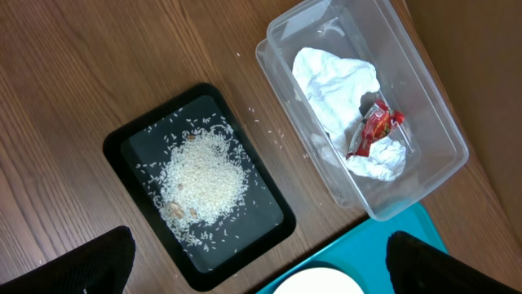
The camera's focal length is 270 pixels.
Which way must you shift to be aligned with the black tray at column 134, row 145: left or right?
Left.
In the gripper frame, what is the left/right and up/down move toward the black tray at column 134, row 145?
Left by 19.8cm, down by 10.4cm.
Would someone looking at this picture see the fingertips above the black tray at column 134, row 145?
No.
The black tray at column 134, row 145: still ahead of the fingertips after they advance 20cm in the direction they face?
Yes.
